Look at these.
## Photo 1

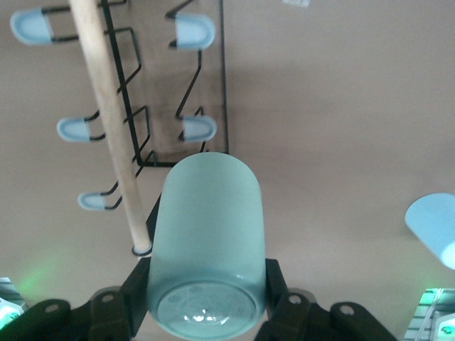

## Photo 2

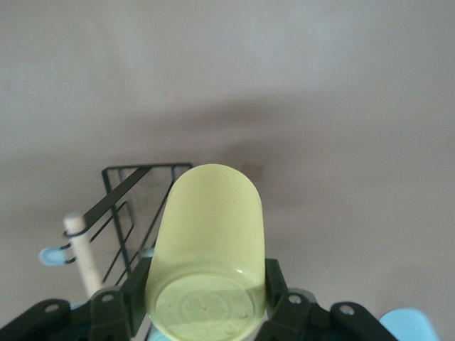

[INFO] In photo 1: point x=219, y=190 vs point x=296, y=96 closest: Point x=219, y=190.
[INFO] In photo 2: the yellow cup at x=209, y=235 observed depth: 5 in.
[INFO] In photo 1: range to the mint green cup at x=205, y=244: 5 in.
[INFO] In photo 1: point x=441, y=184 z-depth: 15 in.
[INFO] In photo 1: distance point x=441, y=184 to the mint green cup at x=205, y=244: 16 in.
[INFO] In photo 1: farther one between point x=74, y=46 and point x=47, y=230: Point x=47, y=230.
